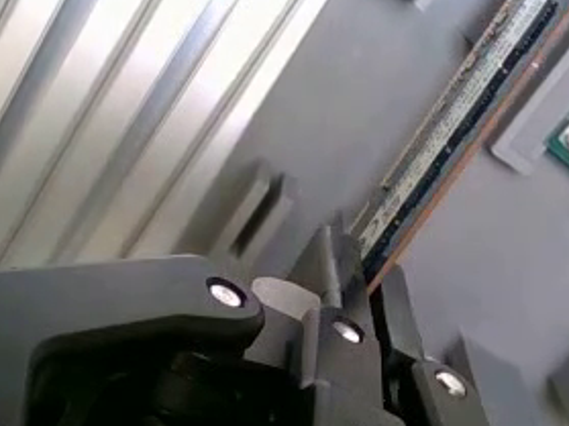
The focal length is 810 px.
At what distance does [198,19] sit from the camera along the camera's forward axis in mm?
284

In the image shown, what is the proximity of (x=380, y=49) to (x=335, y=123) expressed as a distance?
0.097 feet

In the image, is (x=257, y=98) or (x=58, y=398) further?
(x=257, y=98)

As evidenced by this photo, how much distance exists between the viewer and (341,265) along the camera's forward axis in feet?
0.47

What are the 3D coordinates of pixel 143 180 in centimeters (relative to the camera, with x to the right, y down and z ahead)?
(-5.2, -1.1, 30.7)

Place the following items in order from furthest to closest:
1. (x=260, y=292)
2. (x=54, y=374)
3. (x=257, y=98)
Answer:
(x=257, y=98), (x=260, y=292), (x=54, y=374)

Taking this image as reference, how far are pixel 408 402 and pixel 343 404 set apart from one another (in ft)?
0.08

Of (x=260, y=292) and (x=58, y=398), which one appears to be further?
(x=260, y=292)

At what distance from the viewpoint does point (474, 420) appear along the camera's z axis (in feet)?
0.37

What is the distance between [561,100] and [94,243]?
0.592ft

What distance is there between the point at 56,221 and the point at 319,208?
0.10 metres

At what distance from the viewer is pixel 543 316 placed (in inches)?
12.53

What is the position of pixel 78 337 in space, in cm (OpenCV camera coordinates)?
(-2.2, 1.3, 8.5)

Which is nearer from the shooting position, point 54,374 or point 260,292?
point 54,374

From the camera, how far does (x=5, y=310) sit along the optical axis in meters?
0.08

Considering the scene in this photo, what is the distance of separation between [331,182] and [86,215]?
9.5 cm

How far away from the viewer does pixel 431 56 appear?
280 mm

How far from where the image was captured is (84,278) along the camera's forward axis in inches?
3.76

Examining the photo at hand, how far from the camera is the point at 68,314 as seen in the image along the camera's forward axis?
0.286ft

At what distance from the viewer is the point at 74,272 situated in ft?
0.31

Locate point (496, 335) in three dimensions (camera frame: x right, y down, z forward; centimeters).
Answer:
(8.6, 5.0, 32.2)

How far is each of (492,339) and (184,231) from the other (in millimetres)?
131

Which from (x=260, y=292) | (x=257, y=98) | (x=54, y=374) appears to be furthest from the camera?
(x=257, y=98)
